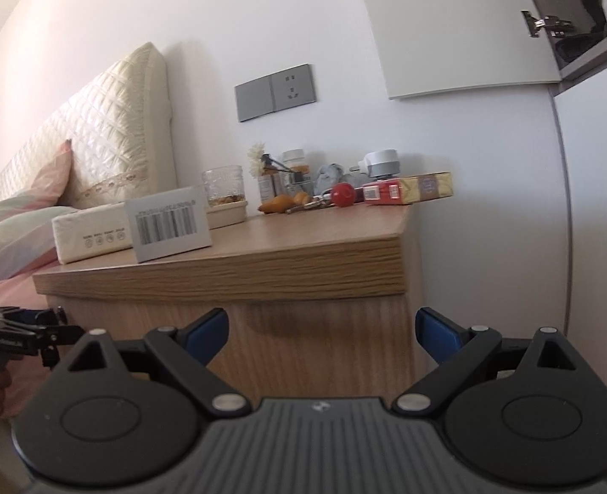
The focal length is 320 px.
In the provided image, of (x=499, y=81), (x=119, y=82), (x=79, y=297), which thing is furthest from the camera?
(x=119, y=82)

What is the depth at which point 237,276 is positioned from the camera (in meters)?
0.15

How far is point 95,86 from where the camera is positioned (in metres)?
0.61

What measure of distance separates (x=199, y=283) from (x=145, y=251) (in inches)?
1.87

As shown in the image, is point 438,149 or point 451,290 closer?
point 438,149

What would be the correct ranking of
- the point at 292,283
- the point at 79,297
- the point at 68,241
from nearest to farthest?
the point at 292,283 < the point at 79,297 < the point at 68,241

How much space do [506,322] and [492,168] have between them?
30.9 centimetres

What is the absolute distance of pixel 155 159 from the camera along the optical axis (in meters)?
0.62

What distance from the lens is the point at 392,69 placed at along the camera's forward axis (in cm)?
48.8

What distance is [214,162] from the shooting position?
66.7 cm

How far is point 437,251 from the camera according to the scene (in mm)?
554

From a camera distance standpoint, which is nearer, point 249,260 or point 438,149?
point 249,260

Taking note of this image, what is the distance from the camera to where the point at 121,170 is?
0.59m

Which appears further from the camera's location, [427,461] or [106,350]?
[106,350]

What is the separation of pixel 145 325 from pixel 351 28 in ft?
2.00

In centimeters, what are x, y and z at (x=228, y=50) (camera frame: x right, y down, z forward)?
(-17.6, -44.1, 60.1)

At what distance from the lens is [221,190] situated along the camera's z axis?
1.759 ft

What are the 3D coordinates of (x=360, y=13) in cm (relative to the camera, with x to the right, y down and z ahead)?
(10.7, -46.3, 49.5)

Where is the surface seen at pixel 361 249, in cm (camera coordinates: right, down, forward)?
(2.3, 0.1, 12.4)

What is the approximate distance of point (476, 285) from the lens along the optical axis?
21.29 inches

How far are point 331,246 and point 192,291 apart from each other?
8.3 cm

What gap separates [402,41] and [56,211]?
70.1 cm

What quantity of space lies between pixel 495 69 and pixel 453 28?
0.11 meters
